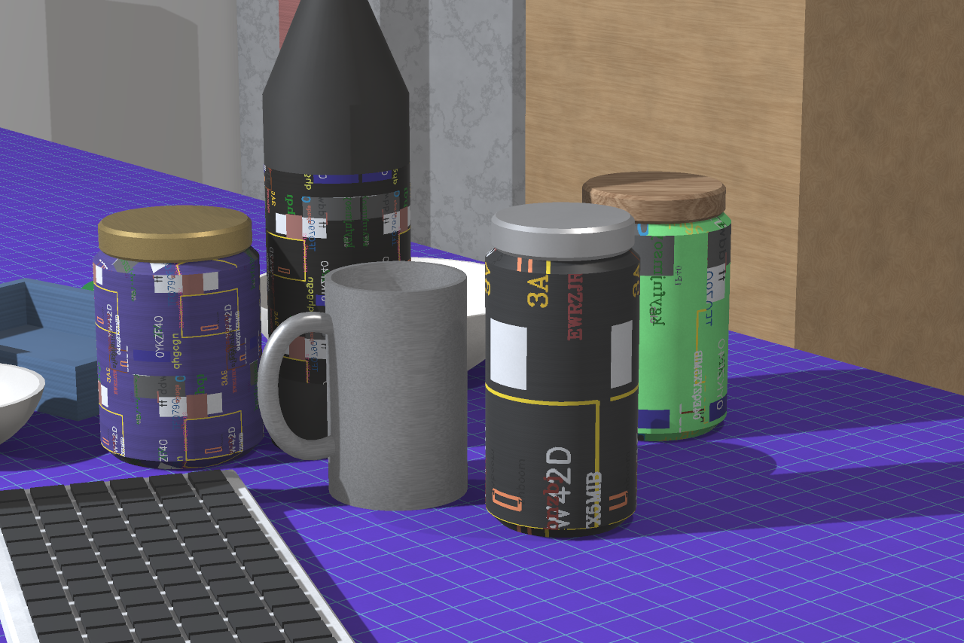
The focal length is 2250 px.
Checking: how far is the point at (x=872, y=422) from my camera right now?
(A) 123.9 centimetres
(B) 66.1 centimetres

A

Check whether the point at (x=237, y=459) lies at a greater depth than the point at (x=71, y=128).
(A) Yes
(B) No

B

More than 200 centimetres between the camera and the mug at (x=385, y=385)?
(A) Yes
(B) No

B

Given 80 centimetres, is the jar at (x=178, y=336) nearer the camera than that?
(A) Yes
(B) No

B

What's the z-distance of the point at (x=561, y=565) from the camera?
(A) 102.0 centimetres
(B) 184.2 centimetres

A

